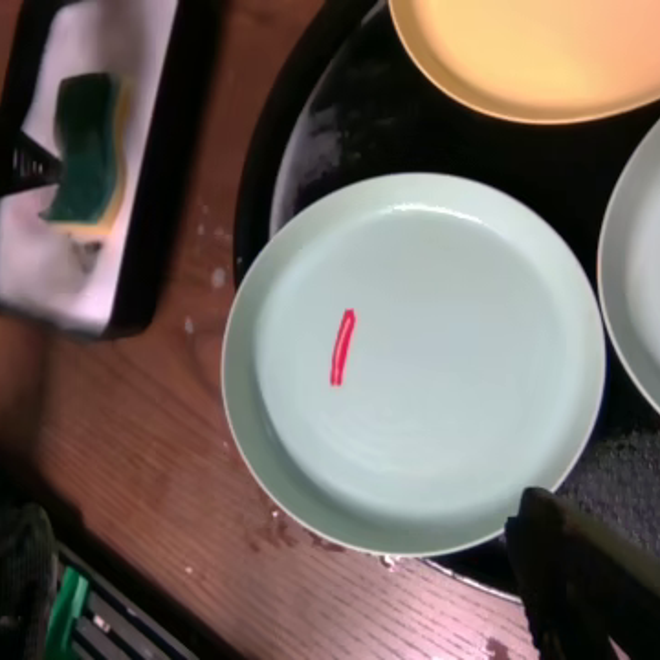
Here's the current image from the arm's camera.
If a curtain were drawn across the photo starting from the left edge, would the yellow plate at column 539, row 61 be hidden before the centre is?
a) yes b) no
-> b)
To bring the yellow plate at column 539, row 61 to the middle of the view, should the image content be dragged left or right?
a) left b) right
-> a)
